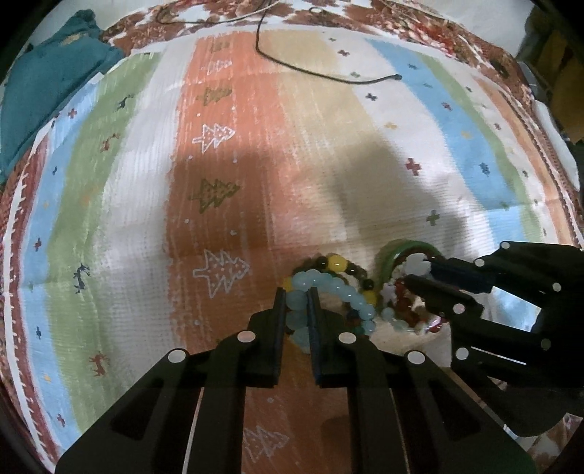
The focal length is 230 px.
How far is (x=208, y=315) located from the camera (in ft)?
0.473

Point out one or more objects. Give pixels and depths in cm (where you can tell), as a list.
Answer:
- crumpled teal cloth [47,91]
- striped woven rug [226,153]: 18.4 cm
- thin black cable [314,73]

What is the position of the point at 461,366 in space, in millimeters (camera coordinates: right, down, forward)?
(80, 61, 74)

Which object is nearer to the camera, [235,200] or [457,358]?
[457,358]

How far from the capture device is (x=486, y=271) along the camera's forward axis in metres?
0.104

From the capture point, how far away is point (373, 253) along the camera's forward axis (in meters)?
0.172

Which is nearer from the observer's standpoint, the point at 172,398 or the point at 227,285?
the point at 172,398

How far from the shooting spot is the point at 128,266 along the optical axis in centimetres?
14.3

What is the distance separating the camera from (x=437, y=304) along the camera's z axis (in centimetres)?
11.3

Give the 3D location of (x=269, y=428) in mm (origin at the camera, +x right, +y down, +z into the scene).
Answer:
(-19, 137, 120)

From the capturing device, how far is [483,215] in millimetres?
188

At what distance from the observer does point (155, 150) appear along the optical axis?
0.178 metres

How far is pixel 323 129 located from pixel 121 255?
0.219 meters

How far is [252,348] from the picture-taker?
71mm

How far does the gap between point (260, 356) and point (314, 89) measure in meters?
0.268

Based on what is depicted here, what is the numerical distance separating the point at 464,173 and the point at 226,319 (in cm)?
29.4

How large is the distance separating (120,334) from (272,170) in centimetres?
19.0

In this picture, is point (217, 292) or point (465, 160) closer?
point (217, 292)
